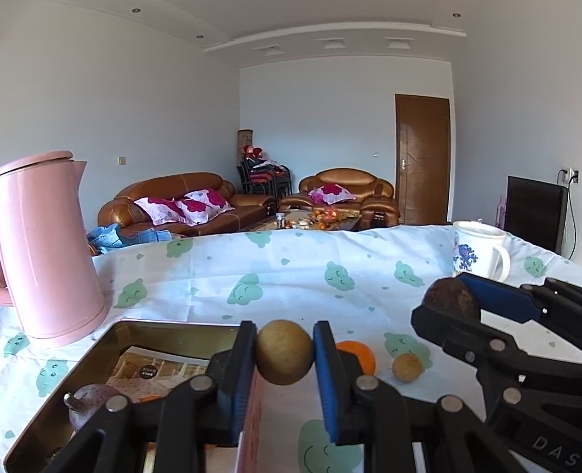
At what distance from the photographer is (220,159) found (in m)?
4.140

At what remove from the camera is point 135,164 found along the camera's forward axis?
2.631 m

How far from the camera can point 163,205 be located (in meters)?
2.305

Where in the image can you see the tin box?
[62, 412]

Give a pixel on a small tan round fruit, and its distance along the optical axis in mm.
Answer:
(282, 352), 98 mm

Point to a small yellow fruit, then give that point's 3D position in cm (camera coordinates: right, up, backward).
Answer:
(407, 367), at (10.1, -11.1, -20.8)

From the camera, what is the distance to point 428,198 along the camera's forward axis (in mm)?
3991

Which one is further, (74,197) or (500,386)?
(74,197)

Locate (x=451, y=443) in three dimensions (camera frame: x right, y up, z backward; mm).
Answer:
(40, -49, -46)

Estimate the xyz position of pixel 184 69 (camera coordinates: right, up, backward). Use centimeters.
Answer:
(-140.3, 227.7, -310.0)

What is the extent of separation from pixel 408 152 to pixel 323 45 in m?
2.080

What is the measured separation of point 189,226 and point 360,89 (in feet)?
11.000

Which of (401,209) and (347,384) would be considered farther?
(401,209)

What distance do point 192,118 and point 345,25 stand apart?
7.899 ft

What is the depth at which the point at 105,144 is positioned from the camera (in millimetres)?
2222

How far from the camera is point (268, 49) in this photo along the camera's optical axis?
3603 millimetres

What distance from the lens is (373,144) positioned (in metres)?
4.035

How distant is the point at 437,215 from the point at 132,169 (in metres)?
4.244

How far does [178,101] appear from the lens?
10.276 ft

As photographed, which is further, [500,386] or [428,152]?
[428,152]
